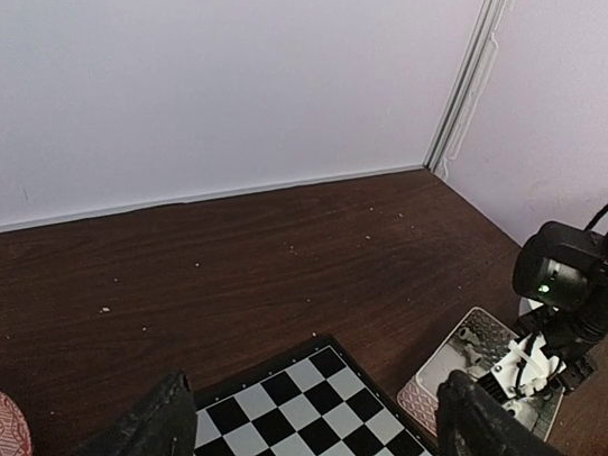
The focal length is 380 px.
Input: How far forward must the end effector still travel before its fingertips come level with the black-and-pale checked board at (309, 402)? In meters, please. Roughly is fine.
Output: That'd be 0.16 m.
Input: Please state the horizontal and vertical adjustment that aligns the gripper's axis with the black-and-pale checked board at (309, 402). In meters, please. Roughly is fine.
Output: Move 0.01 m left and 0.24 m down.
